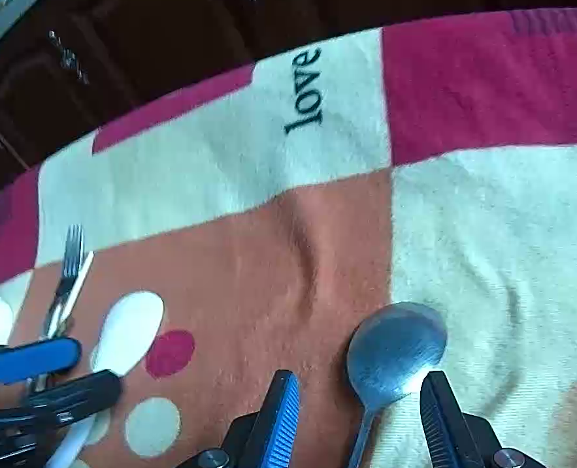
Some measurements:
Which of the point at 121,405 and the point at 445,408 is at the front, depth-wise? Use a full sentence.

Weighing the point at 121,405 against the point at 445,408 for camera distance, the nearer is the point at 445,408.

Camera distance of the point at 366,338? Use a full sentence.

Along the camera's viewing axis, the point at 366,338 is 15.8 cm out.

Say the depth of the point at 497,140. Use a full sentence.

The point at 497,140 sits 18.7 cm from the camera.

the depth at the point at 338,179? Use a full sentence.

The picture puts the point at 338,179 at a depth of 22.0 cm.

How much distance separates the camera from the point at 123,461? Use a full sentence.

Along the camera's viewing axis, the point at 123,461 is 17.6 cm out.

How far is the point at 497,140 from the point at 123,461? Use a full sentence.

Going straight from the point at 497,140 to the point at 123,461 covers 26.0 cm.

does the camera sit more than 39 cm from the point at 268,112

nope

